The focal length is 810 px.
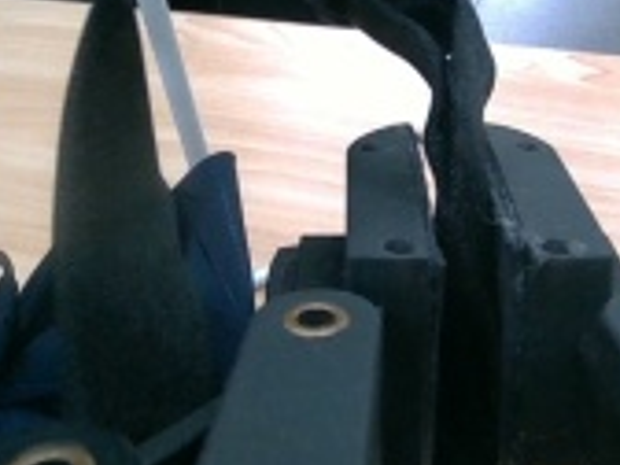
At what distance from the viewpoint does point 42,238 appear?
0.351 metres

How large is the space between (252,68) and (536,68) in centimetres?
15.1

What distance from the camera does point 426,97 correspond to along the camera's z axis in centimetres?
38.5

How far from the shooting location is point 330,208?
13.16 inches

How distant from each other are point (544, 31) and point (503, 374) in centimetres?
168.4

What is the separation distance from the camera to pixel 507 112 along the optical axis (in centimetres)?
36.5

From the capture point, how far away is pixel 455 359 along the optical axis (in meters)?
0.086

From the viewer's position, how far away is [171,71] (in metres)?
0.175

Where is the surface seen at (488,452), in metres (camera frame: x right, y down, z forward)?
(0.019, 0.023, 0.085)

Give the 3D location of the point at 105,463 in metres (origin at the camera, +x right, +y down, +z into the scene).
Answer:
(-0.014, 0.016, 0.060)

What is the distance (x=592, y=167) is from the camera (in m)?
0.328

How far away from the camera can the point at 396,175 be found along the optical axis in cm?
9.3

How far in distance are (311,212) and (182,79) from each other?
0.530ft

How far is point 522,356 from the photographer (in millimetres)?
78

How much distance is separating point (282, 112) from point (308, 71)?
0.039 m

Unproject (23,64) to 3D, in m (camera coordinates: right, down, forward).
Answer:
(-0.165, -0.099, 0.476)
